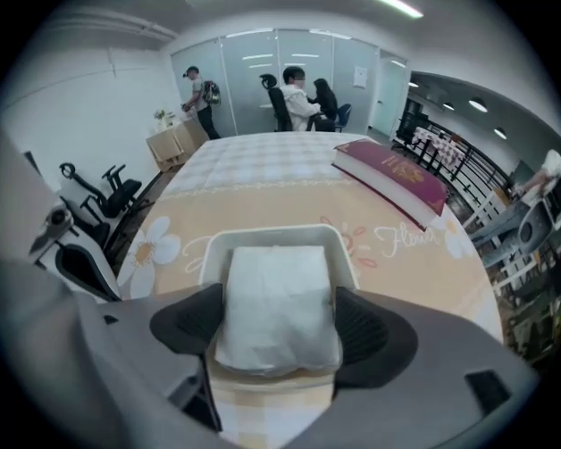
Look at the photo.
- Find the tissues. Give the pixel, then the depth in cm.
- (276, 300), 8.9 centimeters
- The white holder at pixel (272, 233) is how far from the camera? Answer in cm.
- 12.8 centimeters
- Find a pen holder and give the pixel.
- can't see any pen holder
